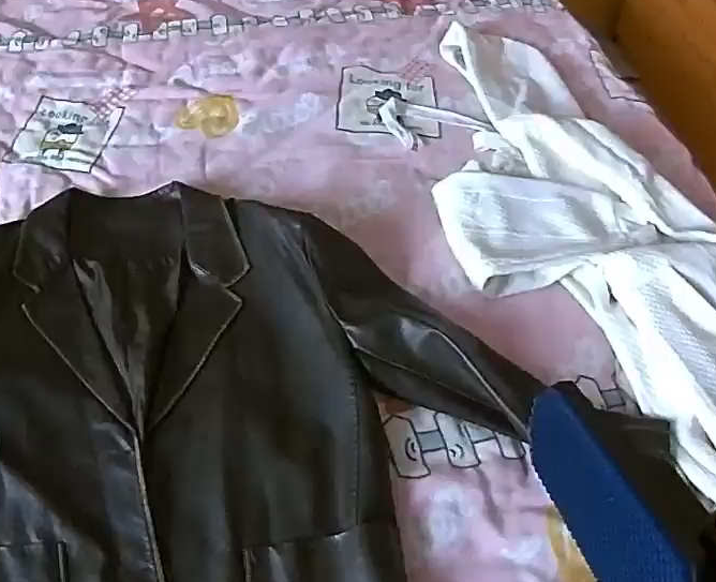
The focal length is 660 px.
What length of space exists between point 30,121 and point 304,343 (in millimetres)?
663

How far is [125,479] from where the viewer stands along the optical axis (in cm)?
65.1

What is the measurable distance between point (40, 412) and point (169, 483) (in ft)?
0.576

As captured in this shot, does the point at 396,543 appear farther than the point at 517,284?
No

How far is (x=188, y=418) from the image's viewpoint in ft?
2.309

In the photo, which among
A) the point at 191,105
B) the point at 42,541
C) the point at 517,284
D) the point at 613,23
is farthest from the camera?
the point at 613,23

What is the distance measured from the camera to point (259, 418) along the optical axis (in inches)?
28.06

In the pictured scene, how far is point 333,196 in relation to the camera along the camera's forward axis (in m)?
0.966

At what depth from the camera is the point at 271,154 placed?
39.87 inches

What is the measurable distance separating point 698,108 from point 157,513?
177.5 centimetres

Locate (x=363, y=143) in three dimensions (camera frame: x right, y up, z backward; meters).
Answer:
(0.011, 0.235, -1.044)

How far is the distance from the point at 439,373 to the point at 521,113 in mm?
543

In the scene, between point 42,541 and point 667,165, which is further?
point 667,165

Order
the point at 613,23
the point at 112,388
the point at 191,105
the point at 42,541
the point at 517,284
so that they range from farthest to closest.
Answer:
1. the point at 613,23
2. the point at 191,105
3. the point at 517,284
4. the point at 112,388
5. the point at 42,541

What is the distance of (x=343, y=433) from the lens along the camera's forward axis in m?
0.706

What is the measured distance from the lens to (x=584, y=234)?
906 mm

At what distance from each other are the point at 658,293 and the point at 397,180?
42.1cm

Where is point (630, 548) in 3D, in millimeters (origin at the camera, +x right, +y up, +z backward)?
(40, -38, -86)

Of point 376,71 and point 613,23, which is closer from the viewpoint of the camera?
point 376,71

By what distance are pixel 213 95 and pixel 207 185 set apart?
225 millimetres

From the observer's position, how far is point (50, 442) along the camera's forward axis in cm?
66.4

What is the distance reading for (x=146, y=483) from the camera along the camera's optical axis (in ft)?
2.133

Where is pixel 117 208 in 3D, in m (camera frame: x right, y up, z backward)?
(-0.342, 0.115, -0.901)
